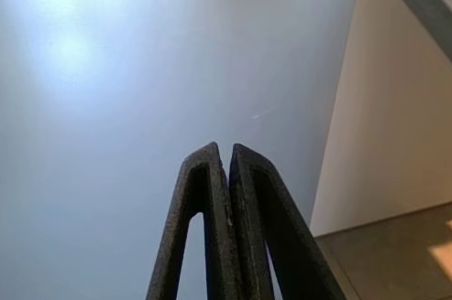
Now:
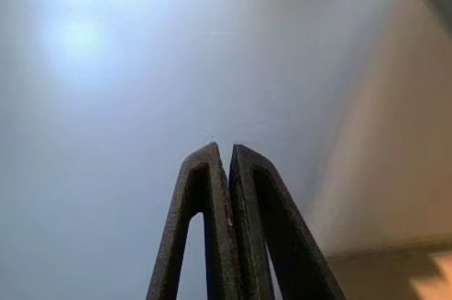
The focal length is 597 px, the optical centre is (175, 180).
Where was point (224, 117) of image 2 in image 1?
[214, 108]
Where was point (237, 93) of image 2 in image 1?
[224, 83]
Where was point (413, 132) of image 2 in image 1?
[407, 98]
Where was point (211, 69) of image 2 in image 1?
[194, 62]
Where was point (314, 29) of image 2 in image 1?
[290, 9]
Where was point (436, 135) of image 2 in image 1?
[431, 99]
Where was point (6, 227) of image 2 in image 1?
[17, 243]
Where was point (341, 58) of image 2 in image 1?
[321, 35]
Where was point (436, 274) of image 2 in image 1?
out of view
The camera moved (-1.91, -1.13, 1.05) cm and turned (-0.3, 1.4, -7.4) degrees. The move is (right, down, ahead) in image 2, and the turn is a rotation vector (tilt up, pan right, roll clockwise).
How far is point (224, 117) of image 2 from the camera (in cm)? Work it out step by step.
Match in image 1: (214, 108)
Lens distortion: small
Corrected for the turn = (214, 108) rotated by (0.3, -1.4, 7.4) degrees = (209, 110)
Parallax in x = 209 − 224 = -15 px
Pixels from centre = 209 − 175 = 34 px
Depth = (focal length × move right − pixels from centre × move ahead) ÷ parallax = (597 × (-1.91) − 34 × 1.05) ÷ (-15) = (-1140.27 − 35.7) ÷ (-15) = -1175.97 ÷ (-15) = 78.4 cm
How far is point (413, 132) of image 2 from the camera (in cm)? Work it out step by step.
Match in image 1: (407, 98)
Lens distortion: small
Corrected for the turn = (407, 98) rotated by (0.3, -1.4, 7.4) degrees = (399, 125)
Parallax in x = 399 − 413 = -14 px
Pixels from centre = 399 − 175 = 224 px
Depth = (focal length × move right − pixels from centre × move ahead) ÷ parallax = (597 × (-1.91) − 224 × 1.05) ÷ (-14) = (-1140.27 − 235.2) ÷ (-14) = -1375.47 ÷ (-14) = 98.2 cm
